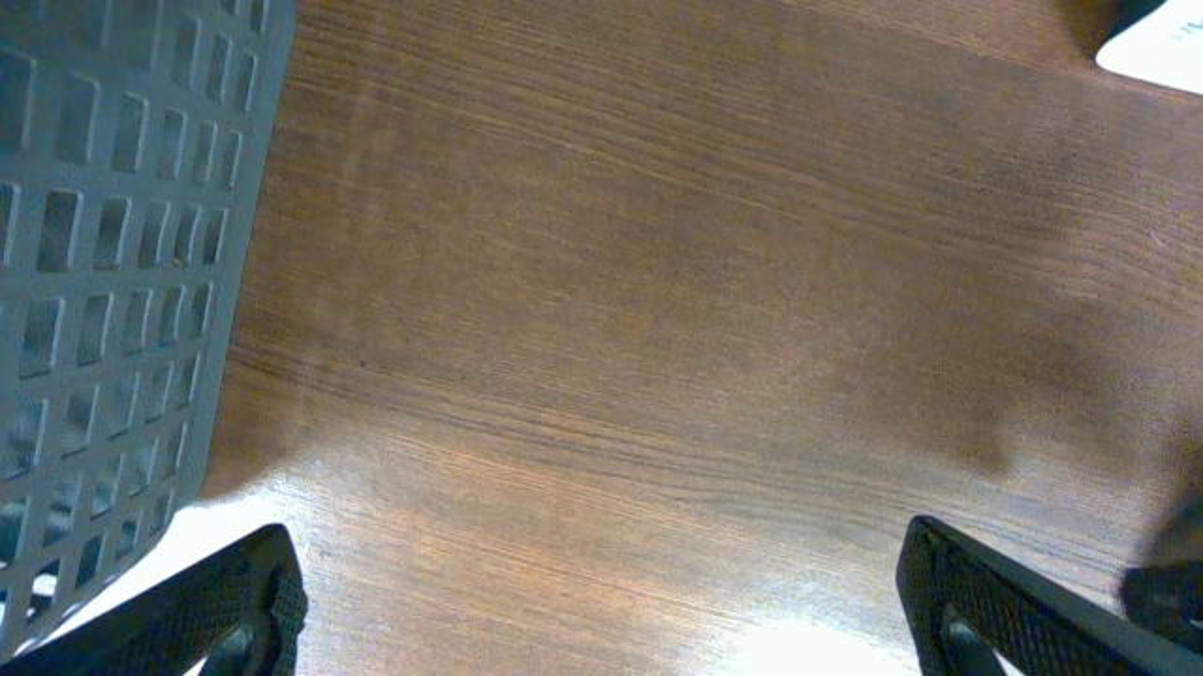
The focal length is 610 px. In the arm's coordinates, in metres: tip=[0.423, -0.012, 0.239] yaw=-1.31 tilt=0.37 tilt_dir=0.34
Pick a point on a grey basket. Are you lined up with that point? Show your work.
Grey basket: at (140, 77)
Spot straight below the gripper: (617, 360)
Error right in the picture ≈ -0.174 m
Error up in the picture ≈ 0.117 m
Picture right, in the arm's axes = (cos(yaw), sin(yaw)) = (cos(-1.31), sin(-1.31)) = (0.258, -0.966)
Picture up, in the arm's axes = (-sin(yaw), cos(yaw)) = (0.966, 0.258)
Move = error right * picture right + error up * picture up = -0.174 * (0.258, -0.966) + 0.117 * (0.966, 0.258) = (0.068, 0.198) m
Target = tip + move = (0.423, -0.012) + (0.068, 0.198) = (0.491, 0.186) m
Length of the move = sqrt(0.068^2 + 0.198^2) = 0.209 m
Lined up (within 0.02 m)? 0.209 >= 0.02, so no
